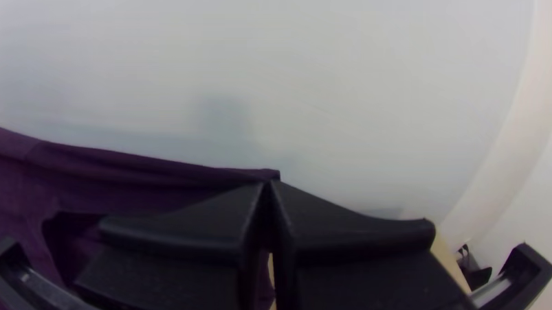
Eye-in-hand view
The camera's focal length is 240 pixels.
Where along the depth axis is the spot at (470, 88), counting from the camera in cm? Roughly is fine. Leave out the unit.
32
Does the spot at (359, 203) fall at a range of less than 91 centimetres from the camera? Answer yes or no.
Yes.
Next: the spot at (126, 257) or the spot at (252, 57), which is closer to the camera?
spot at (126, 257)
